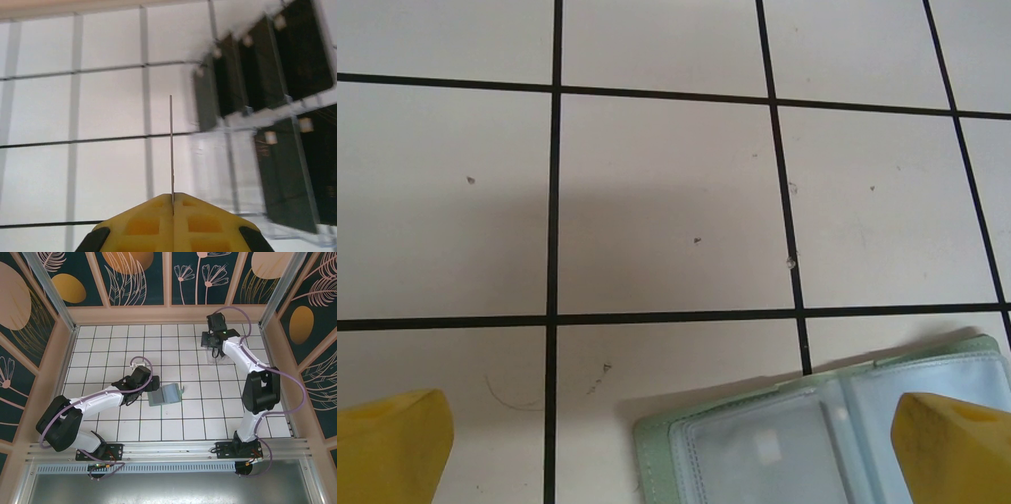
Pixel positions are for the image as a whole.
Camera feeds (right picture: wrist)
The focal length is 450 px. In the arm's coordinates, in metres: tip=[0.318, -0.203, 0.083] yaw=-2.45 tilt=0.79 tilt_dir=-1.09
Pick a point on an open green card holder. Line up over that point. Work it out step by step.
Open green card holder: at (804, 452)
Spot straight below the gripper: (629, 403)
Gap right in the picture ≈ 0.066 m
Gap up in the picture ≈ -0.018 m
Picture right, in the arm's axes = (cos(yaw), sin(yaw)) = (cos(-2.45), sin(-2.45)) = (-0.770, -0.638)
Picture up, in the arm's axes = (-sin(yaw), cos(yaw)) = (0.638, -0.770)
Move = gap right × picture right + gap up × picture up = 0.066 × (-0.770, -0.638) + (-0.018) × (0.638, -0.770) = (-0.062, -0.028) m
Target = tip + move = (0.318, -0.203) + (-0.062, -0.028) = (0.256, -0.231) m
Distance to move = √((-0.062)² + (-0.028)²) = 0.068 m
Lined up already (within 0.02 m)? 0.068 ≥ 0.02, so no
